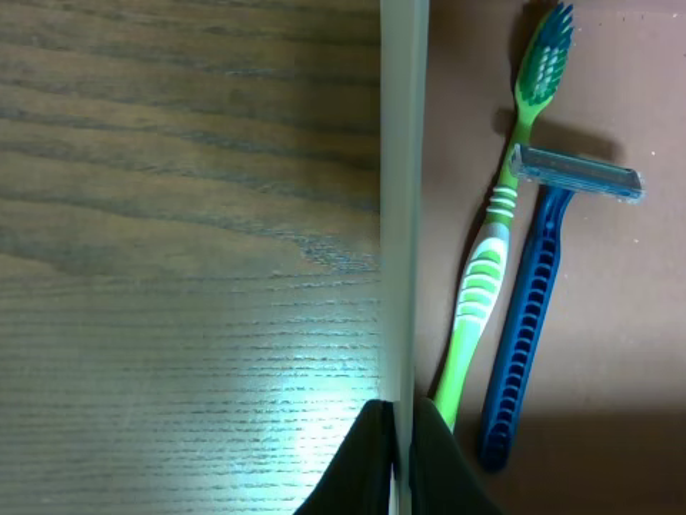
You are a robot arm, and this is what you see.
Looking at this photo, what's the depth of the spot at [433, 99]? Around 146mm.
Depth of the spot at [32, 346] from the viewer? Somewhere near 166mm.
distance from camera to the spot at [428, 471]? About 64mm.
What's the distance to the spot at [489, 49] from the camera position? 142mm or so.
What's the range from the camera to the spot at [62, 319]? Somewhere near 164mm.
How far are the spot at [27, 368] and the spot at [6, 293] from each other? They're about 26mm apart.
